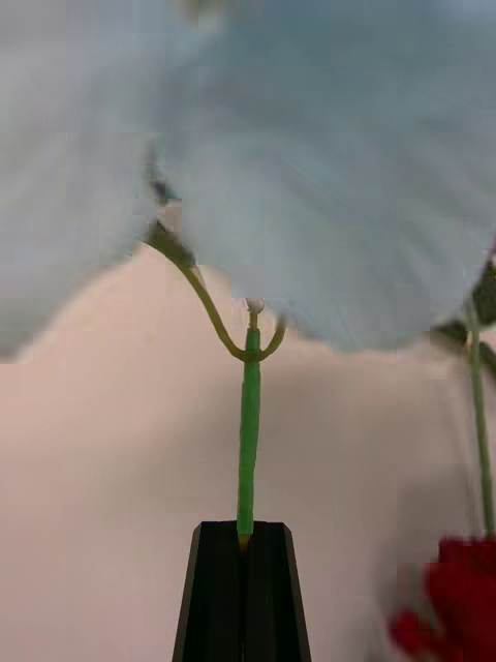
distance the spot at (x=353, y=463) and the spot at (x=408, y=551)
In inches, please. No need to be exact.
The distance of the spot at (x=353, y=463) from the spot at (x=408, y=551) is about 2 inches.
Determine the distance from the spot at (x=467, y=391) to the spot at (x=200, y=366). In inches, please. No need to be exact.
The Euclidean distance from the spot at (x=467, y=391) to the spot at (x=200, y=366) measures 7 inches.
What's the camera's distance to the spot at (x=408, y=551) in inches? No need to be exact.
Looking through the camera, the spot at (x=408, y=551) is about 9 inches away.
